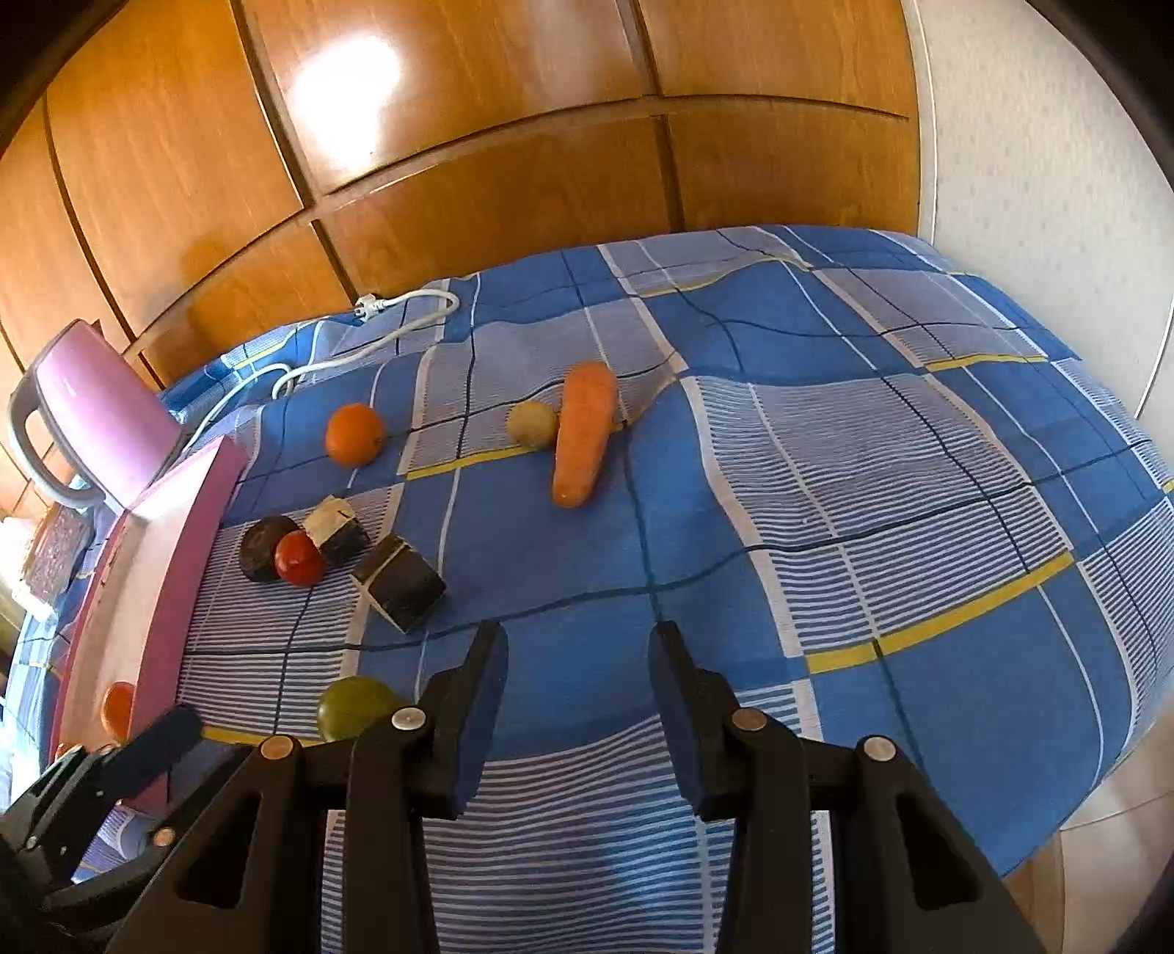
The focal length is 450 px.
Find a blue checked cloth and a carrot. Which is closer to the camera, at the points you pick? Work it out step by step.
Blue checked cloth: at (890, 511), depth ≈ 15.6 cm
Carrot: at (588, 392), depth ≈ 21.9 cm
Compare the depths: 15.6 < 21.9
Closer to the camera: blue checked cloth
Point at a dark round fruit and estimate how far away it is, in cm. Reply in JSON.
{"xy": [258, 544], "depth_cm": 20.2}
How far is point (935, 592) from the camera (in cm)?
12.9
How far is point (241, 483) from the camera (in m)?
0.290
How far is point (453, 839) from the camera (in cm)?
10.8
